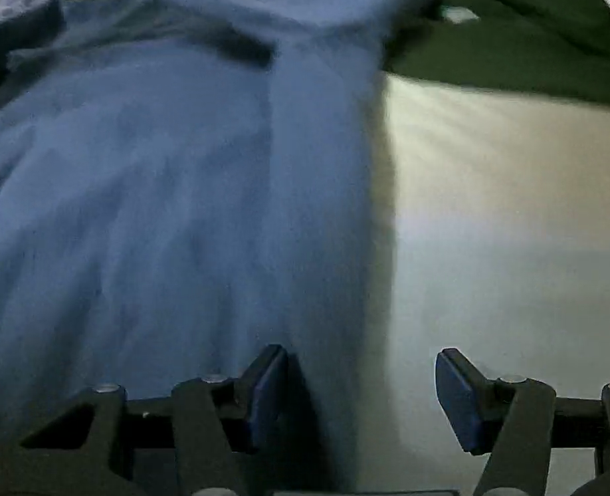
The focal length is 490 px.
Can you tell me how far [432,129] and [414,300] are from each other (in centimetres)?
12.9

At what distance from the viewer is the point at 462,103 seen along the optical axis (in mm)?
312

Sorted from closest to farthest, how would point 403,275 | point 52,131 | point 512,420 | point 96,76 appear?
point 512,420
point 403,275
point 52,131
point 96,76

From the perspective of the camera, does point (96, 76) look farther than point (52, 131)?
Yes

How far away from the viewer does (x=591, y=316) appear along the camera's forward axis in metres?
0.196

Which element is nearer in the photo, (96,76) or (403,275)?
(403,275)

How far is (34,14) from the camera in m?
0.392

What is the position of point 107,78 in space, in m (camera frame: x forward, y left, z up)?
(0.346, 0.154, 0.127)

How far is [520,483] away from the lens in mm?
59

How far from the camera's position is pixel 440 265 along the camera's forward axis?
0.736 ft

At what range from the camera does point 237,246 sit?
0.736 feet

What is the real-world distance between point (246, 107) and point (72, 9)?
304 mm

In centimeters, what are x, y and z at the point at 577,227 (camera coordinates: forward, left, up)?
(23.1, -14.0, 1.0)

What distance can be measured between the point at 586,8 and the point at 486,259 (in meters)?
0.267

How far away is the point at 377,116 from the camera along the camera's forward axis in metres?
0.306

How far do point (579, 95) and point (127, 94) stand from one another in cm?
32.3

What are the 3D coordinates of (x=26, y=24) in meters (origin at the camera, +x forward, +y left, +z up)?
(0.385, 0.271, 0.207)

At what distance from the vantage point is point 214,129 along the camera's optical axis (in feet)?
0.934

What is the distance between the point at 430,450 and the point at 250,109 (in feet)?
0.725

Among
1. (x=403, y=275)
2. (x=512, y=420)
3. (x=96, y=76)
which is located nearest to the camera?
(x=512, y=420)

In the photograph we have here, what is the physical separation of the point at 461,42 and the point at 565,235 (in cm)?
19.9

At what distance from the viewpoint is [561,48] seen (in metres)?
0.335

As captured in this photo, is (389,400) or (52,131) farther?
(52,131)
